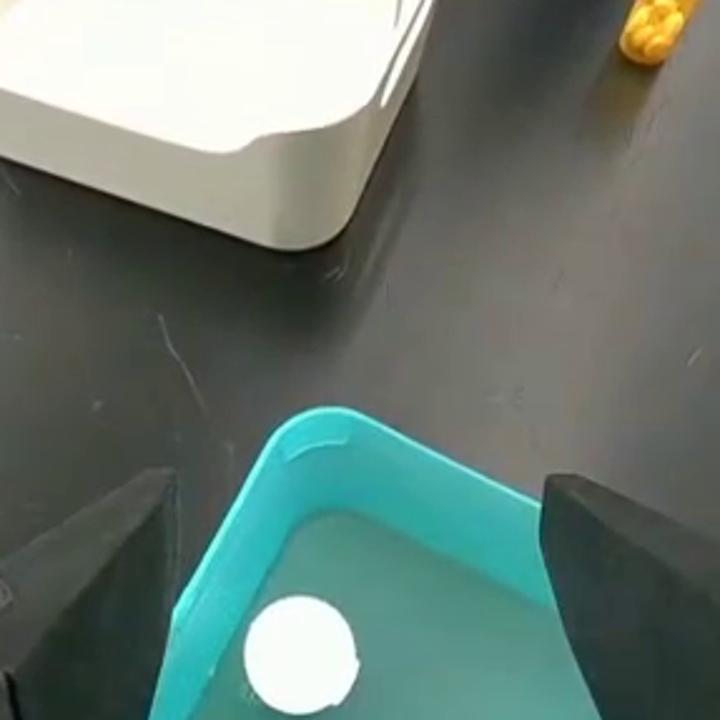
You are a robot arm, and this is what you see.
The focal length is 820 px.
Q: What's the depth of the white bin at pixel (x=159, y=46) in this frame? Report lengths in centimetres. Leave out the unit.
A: 35.4
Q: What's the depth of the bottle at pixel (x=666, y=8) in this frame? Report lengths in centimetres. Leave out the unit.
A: 32.3
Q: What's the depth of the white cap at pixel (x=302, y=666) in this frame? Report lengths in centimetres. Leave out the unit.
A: 20.5
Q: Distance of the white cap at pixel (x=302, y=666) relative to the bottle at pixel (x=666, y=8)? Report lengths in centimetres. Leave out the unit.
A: 28.9
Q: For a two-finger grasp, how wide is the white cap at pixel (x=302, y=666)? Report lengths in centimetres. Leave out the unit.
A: 2.8
